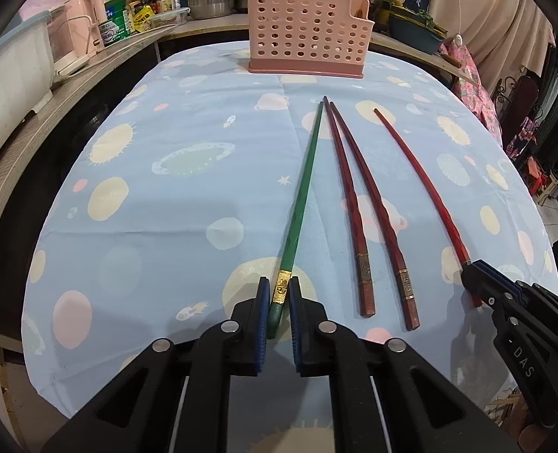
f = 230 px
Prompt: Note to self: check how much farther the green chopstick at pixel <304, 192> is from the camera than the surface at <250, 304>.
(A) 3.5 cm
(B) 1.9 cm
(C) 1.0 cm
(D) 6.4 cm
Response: D

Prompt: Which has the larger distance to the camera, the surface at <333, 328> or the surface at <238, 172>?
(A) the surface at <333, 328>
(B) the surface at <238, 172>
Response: B

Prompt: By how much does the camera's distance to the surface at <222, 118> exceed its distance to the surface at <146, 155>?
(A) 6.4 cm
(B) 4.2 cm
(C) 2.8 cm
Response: C

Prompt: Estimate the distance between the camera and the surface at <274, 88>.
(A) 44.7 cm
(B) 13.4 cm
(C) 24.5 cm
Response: C

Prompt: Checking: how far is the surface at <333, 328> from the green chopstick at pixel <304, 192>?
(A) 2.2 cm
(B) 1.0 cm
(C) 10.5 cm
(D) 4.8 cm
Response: C

